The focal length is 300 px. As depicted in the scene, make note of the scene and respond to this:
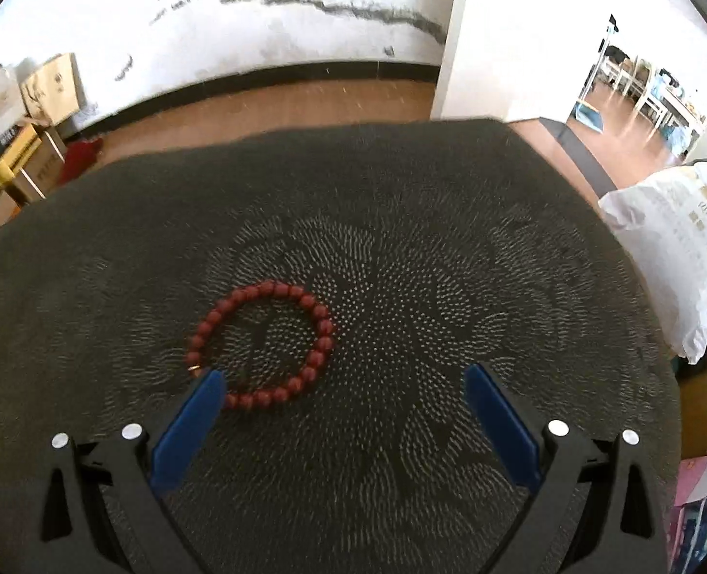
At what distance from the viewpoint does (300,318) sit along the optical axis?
0.451ft

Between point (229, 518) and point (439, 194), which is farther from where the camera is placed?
point (439, 194)

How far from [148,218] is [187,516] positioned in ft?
0.594

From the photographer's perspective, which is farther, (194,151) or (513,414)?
(194,151)

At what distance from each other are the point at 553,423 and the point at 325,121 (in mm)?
1114

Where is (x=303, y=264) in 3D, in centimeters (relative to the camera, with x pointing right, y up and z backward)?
(-2.5, 1.2, -15.1)

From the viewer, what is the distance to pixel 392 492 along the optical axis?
0.103 m

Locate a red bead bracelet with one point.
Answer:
[263, 345]

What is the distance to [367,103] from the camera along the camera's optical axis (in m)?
1.032

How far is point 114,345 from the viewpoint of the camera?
0.123 meters

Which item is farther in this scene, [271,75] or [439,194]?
[271,75]

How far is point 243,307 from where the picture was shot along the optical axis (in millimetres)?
138

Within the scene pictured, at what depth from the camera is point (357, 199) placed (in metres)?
0.173

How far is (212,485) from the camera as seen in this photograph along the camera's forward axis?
9.8 centimetres

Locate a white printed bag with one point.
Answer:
(684, 258)

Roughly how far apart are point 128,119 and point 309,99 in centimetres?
95.8

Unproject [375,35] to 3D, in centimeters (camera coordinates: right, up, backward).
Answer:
(10.2, 108.5, -93.6)

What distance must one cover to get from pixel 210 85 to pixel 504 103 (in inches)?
50.26

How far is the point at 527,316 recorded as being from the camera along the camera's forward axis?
0.142 metres
